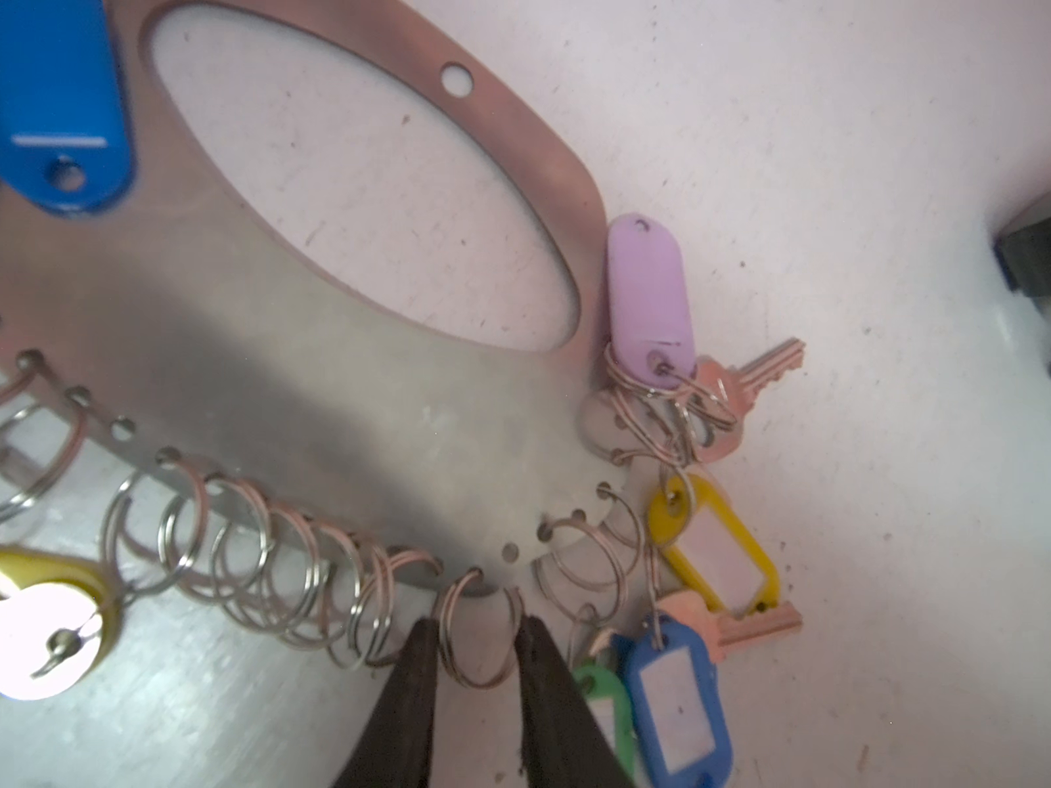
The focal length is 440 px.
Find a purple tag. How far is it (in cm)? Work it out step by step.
Location: (652, 329)
Edges: (638, 214), (658, 387)
Size in the image = √((658 − 638)² + (387 − 214)²) = 174 px
Physical size ≈ 4.6 cm
Distance = focal length × physical size / size in the image = 440 × 4.6 / 174 = 11.6 cm
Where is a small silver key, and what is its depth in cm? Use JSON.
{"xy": [31, 635], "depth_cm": 8.1}
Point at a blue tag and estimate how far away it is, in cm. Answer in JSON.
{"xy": [670, 677], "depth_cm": 11.3}
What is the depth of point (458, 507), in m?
0.10
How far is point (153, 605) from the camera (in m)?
0.09
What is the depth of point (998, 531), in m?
0.16
